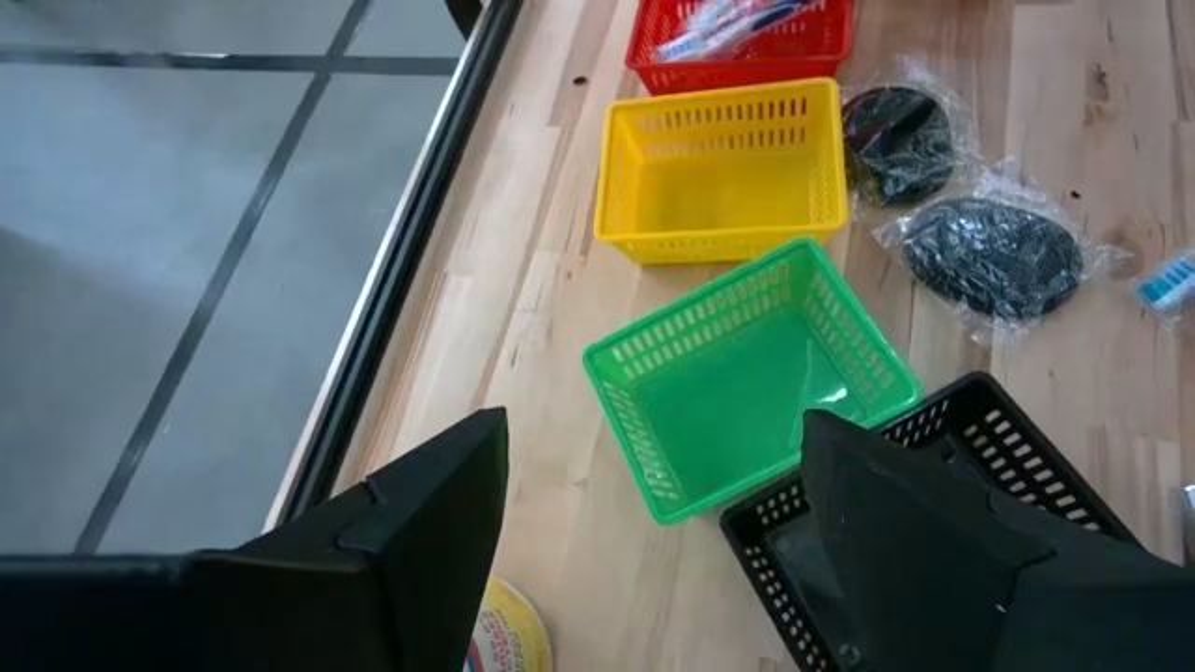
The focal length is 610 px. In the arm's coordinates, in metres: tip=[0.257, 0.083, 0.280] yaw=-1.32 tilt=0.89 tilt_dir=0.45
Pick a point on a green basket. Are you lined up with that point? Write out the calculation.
Green basket: pixel (747, 392)
Spot straight below the gripper: (739, 609)
Offset right in the image ≈ 0.019 m
Offset up in the image ≈ 0.123 m
Image right, in the arm's axes = (cos(yaw), sin(yaw)) = (cos(-1.32), sin(-1.32)) = (0.248, -0.969)
Image up, in the arm's axes = (-sin(yaw), cos(yaw)) = (0.969, 0.248)
Move = offset right × image right + offset up × image up = 0.019 × (0.248, -0.969) + 0.123 × (0.969, 0.248) = (0.124, 0.012) m
Target = tip + move = (0.257, 0.083) + (0.124, 0.012) = (0.381, 0.095) m
Distance to move = √(0.124² + 0.012²) = 0.125 m
Lined up (within 0.02 m)? 0.125 ≥ 0.02, so no
